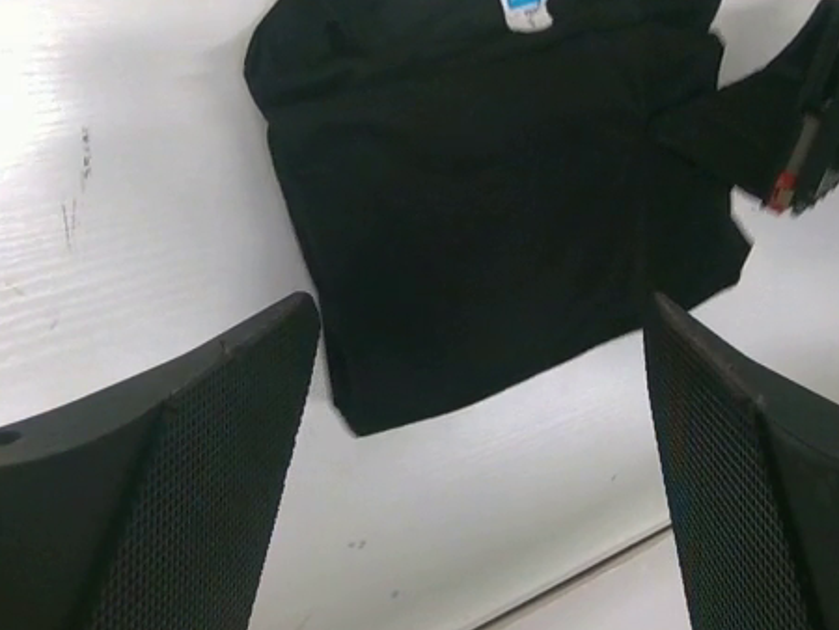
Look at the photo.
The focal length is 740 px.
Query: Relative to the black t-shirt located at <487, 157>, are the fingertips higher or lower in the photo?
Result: lower
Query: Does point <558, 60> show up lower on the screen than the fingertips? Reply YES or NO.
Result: NO
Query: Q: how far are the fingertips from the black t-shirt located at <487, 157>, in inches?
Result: 8.6
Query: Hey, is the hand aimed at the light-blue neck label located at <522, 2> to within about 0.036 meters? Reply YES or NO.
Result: NO
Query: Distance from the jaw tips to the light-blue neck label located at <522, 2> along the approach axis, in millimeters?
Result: 230
